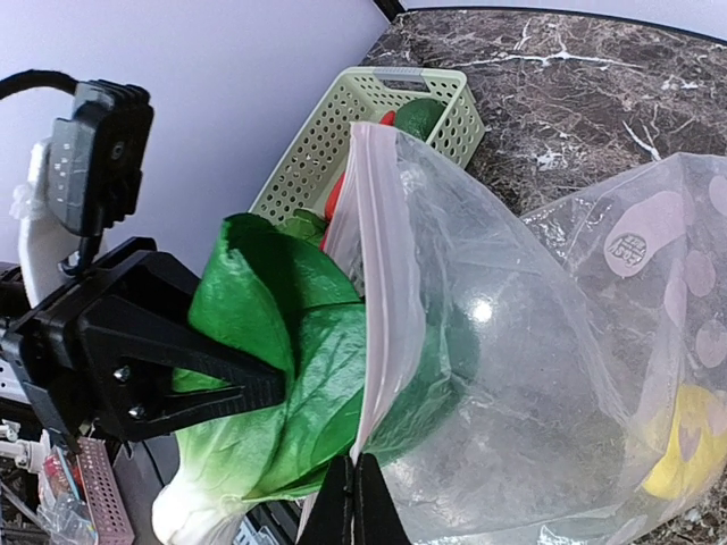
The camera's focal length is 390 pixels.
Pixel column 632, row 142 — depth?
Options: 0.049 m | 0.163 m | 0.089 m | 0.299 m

0.299 m

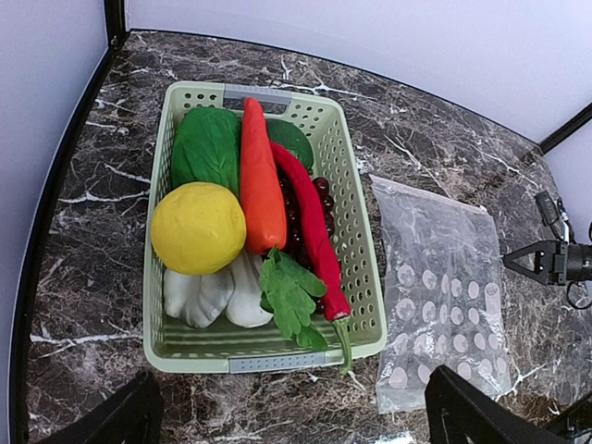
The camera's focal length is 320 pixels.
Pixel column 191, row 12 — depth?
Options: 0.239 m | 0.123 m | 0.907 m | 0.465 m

0.465 m

